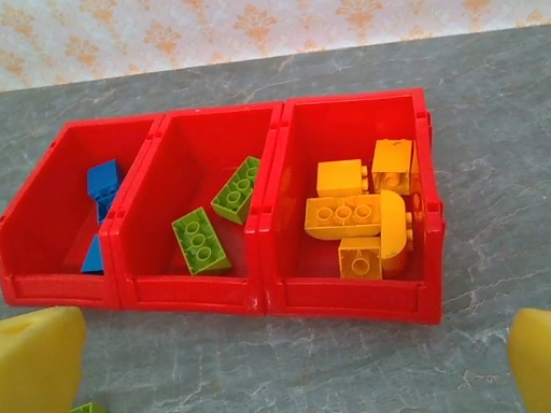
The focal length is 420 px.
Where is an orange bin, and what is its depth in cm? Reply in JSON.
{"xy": [353, 287], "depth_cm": 28.4}
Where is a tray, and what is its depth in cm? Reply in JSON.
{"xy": [217, 293], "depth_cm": 31.1}
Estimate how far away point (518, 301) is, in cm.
29.8
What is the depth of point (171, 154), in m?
0.397
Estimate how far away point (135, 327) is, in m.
0.354
